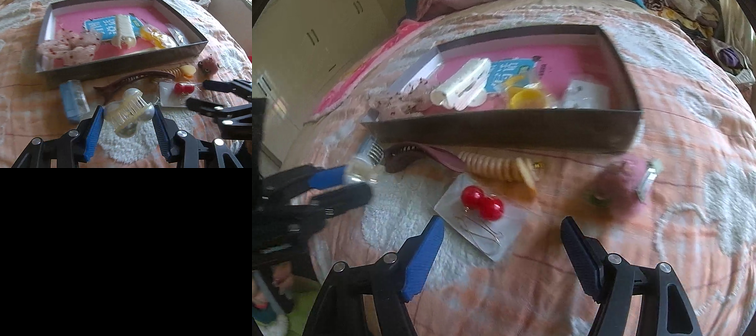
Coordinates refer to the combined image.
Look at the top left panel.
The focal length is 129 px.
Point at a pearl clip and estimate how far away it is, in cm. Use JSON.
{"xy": [129, 112], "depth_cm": 10.2}
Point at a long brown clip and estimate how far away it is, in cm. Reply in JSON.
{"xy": [127, 81], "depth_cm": 16.5}
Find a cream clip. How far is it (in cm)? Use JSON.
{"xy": [124, 32], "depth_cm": 18.4}
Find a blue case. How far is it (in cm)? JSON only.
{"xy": [74, 100], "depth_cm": 12.6}
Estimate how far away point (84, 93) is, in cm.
16.4
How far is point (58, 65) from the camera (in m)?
0.15
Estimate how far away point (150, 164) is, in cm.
12.9
